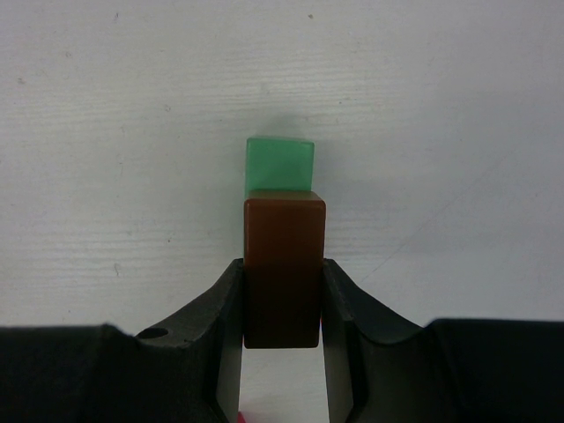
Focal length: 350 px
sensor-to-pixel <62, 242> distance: 18.3 cm
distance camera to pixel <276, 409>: 21.8 cm
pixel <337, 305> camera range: 9.7 cm
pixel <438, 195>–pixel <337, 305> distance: 12.1 cm
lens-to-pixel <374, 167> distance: 18.4 cm
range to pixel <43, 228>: 18.1 cm
